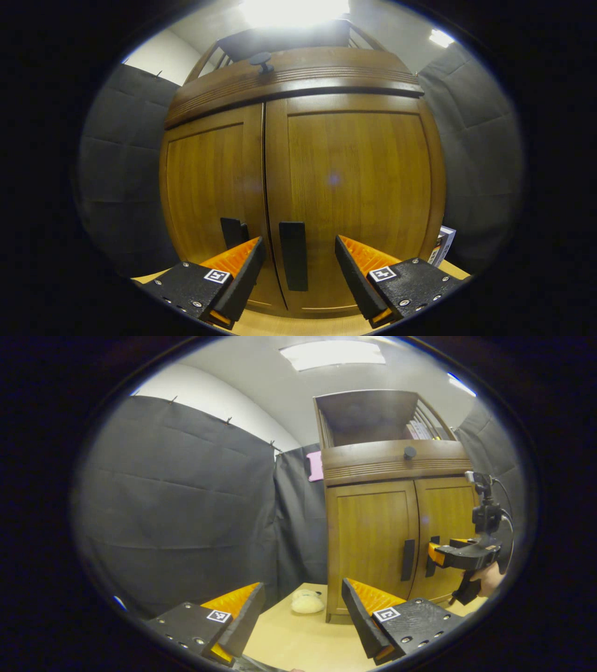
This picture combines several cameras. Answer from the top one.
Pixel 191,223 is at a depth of 22 centimeters.
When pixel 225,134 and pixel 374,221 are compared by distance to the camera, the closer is pixel 374,221.
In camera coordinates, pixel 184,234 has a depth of 23 centimeters.
